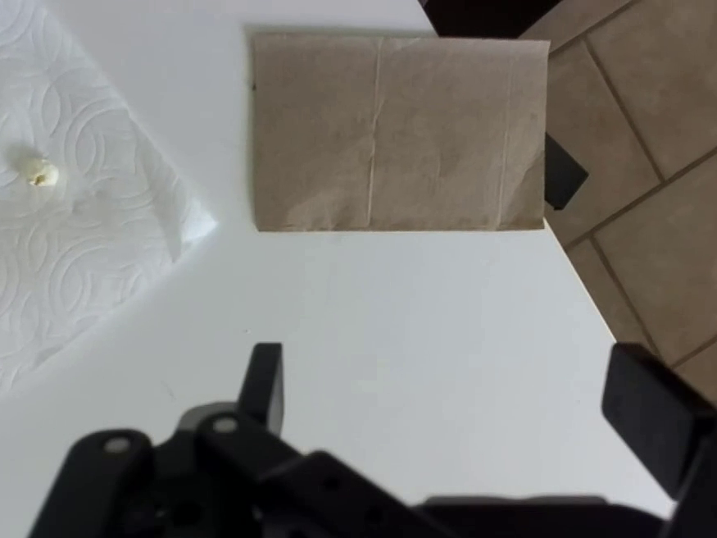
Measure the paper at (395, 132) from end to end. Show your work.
True size ≈ 16.3 cm
Edges: (254, 132), (544, 132)
Size in pixels = 544 - 254 = 290 px
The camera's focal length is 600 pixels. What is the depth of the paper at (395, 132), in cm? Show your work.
Depth = focal length · true size / size in pixels = 600 · 16.3 / 290 = 33.7 cm
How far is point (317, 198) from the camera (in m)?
0.336
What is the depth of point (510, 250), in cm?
34.8
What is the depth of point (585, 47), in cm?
103.2
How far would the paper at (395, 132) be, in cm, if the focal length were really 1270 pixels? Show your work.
Depth = focal length · true size / size in pixels = 1270 · 16.3 / 290 = 71.4 cm
